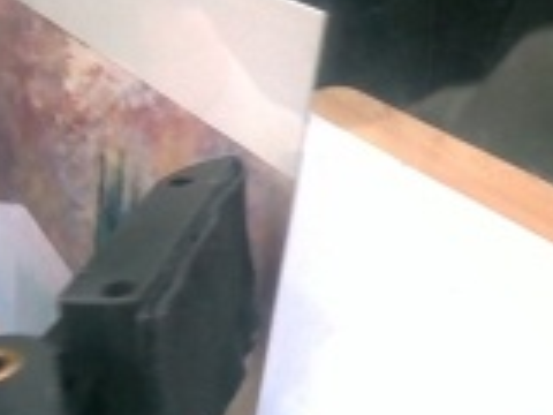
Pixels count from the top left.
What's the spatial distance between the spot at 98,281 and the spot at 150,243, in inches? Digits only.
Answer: 0.3
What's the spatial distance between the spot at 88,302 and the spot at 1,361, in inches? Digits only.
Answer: 0.3
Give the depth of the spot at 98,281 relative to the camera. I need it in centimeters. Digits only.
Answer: 8.0
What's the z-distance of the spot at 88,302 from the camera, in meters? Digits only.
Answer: 0.075
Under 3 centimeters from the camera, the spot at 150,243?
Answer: No
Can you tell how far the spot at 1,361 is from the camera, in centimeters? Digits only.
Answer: 7.3
